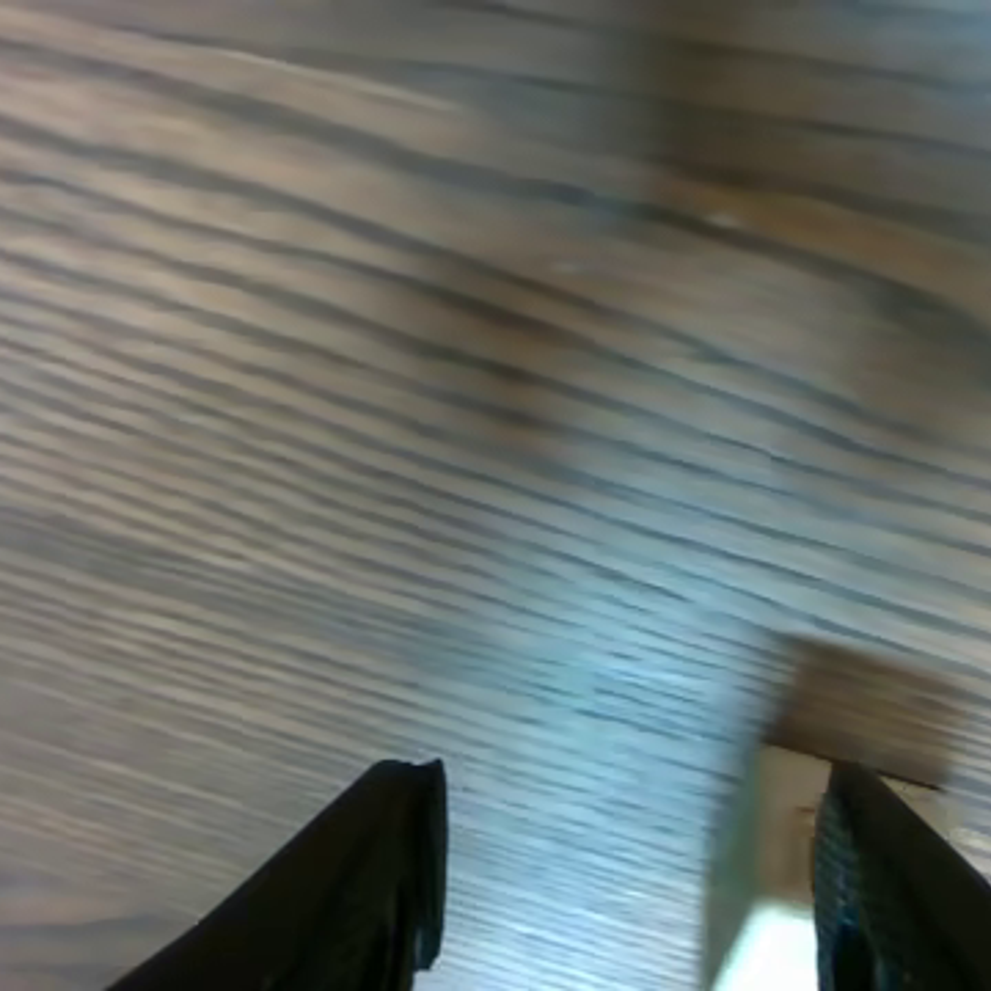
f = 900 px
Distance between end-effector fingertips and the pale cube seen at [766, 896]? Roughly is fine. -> 0.03 metres
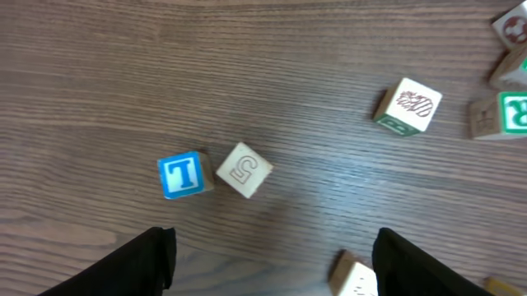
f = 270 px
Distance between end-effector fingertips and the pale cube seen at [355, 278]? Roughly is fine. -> 0.13 metres
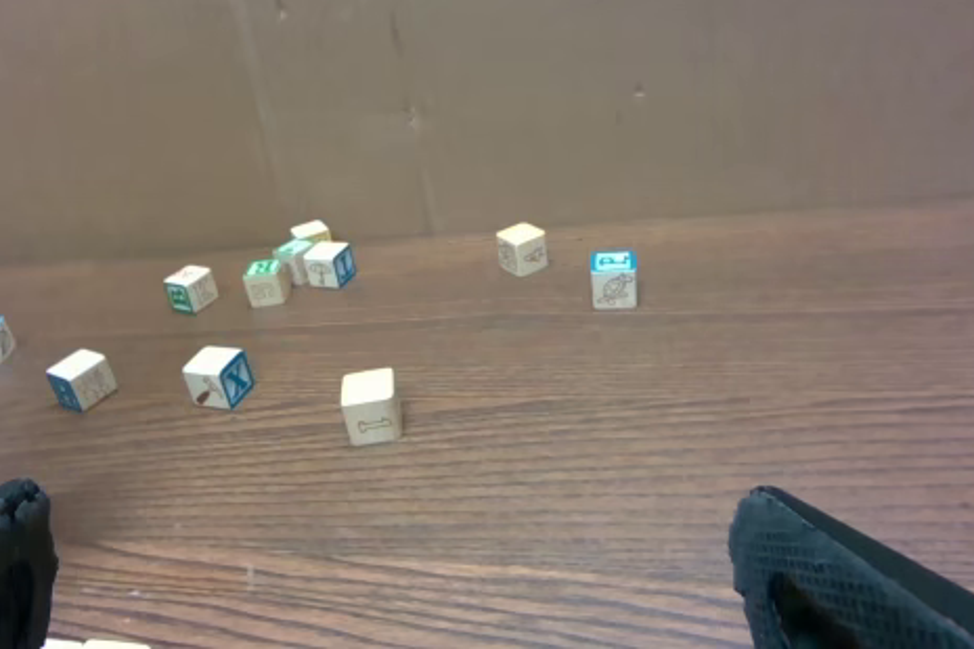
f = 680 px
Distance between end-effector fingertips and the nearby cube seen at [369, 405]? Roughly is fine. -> 0.30 metres
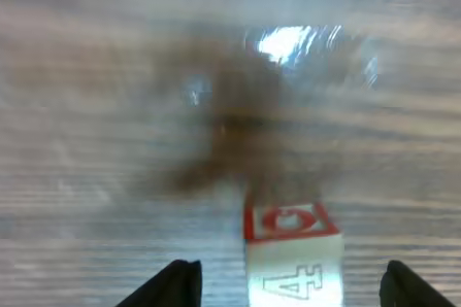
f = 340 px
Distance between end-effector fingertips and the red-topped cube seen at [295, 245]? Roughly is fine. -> 0.01 metres
